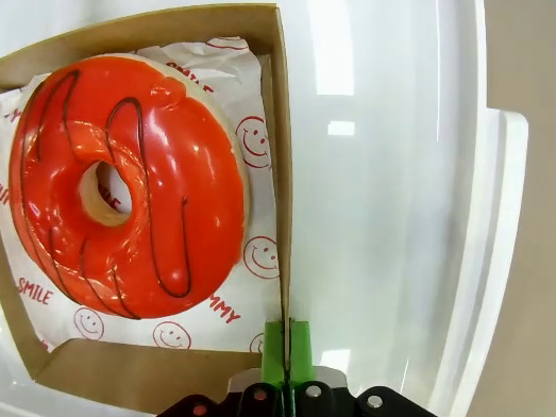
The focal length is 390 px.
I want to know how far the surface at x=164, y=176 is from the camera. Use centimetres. 10.0cm
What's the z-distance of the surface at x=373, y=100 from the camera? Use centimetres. 12.7cm
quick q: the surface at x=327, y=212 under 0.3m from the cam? yes
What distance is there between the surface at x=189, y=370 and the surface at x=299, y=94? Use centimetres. 12.1cm
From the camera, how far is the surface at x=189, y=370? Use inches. 6.0in
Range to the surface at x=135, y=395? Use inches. 5.7in
